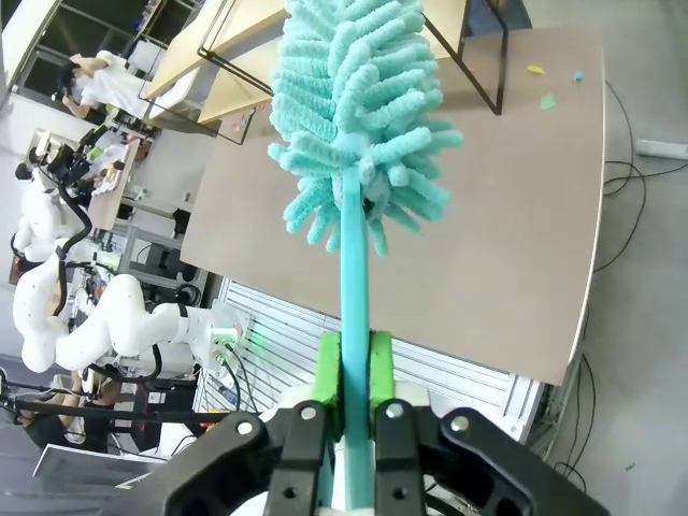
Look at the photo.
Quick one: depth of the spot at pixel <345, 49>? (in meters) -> 0.147 meters.
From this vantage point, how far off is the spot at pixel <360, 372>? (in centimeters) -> 12.7 centimeters.
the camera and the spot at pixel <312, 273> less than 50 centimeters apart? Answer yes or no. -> No.
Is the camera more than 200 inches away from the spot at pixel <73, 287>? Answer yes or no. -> No.
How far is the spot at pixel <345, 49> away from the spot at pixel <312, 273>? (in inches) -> 26.0 inches.
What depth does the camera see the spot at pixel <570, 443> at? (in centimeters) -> 106.5 centimeters.
